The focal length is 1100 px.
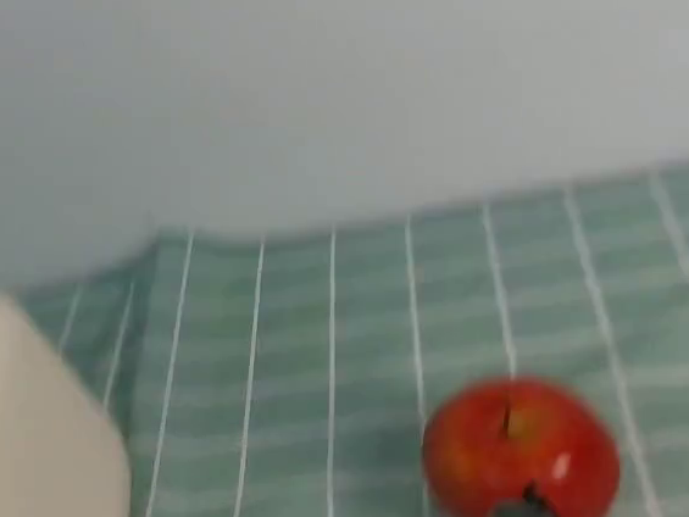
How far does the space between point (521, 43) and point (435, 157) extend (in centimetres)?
8.8

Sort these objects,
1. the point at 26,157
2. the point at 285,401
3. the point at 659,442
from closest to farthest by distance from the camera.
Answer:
the point at 659,442
the point at 285,401
the point at 26,157

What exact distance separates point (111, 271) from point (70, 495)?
29.8 cm

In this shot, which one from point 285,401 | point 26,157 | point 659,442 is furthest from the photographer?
point 26,157

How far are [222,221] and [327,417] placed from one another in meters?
0.18

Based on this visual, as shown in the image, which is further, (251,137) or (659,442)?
(251,137)

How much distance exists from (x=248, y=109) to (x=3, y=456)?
304mm

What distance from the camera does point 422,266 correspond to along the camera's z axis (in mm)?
675

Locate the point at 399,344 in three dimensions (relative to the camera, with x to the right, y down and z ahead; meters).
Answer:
(0.030, 0.048, 0.624)

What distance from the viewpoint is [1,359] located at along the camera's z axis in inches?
17.61

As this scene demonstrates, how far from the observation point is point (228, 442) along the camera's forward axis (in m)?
0.60

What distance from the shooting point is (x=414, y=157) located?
688mm

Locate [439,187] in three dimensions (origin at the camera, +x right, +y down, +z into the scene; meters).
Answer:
(0.058, -0.044, 0.704)

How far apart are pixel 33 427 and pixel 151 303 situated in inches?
9.63

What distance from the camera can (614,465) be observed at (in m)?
0.47

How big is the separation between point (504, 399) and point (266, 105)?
26.6 centimetres

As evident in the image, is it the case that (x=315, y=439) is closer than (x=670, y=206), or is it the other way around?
(x=315, y=439)

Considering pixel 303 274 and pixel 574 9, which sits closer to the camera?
pixel 574 9

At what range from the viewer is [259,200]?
711 millimetres

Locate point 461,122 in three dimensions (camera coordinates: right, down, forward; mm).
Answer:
(68, -80, 670)

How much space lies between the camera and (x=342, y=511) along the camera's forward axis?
54.1 centimetres

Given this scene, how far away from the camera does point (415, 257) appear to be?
682 mm

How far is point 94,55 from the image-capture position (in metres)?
0.64
